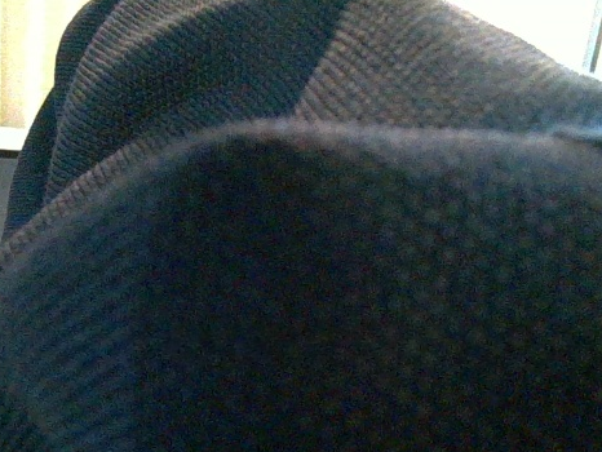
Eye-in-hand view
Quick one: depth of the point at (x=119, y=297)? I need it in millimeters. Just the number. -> 62
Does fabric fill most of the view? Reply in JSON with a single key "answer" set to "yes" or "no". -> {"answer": "yes"}
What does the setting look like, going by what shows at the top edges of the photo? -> It looks like a brightly lit place, with pale light showing in the top corners.
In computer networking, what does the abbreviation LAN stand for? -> Local area network
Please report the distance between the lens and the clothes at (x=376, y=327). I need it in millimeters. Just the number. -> 58
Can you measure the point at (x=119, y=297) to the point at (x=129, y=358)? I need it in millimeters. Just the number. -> 8
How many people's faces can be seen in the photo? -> There are no faces in view.
